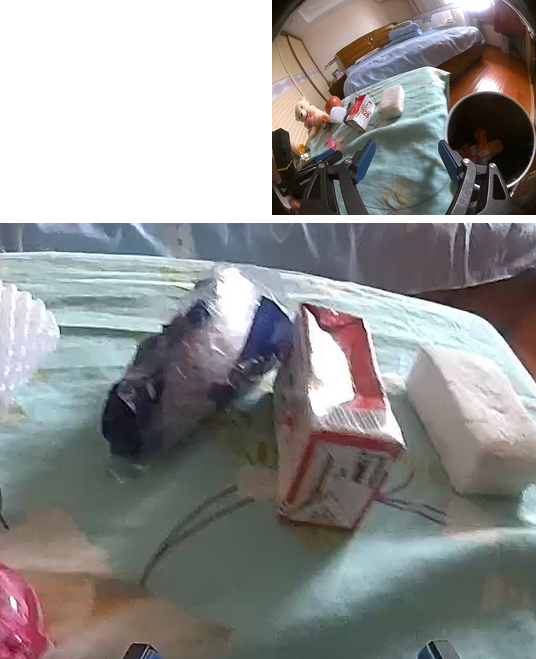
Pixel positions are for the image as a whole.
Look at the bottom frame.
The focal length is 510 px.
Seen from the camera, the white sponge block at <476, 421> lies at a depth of 21.4 cm.
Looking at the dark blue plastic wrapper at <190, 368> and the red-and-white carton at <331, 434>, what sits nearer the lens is the red-and-white carton.
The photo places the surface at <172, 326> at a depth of 20.2 cm.
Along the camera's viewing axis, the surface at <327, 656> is 14.7 cm out.
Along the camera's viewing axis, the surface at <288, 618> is 15.2 cm out.
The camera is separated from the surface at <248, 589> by 16.1 cm.
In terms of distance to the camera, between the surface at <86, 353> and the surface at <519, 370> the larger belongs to the surface at <519, 370>.
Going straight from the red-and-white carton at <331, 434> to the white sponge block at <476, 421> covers 9.0 cm.
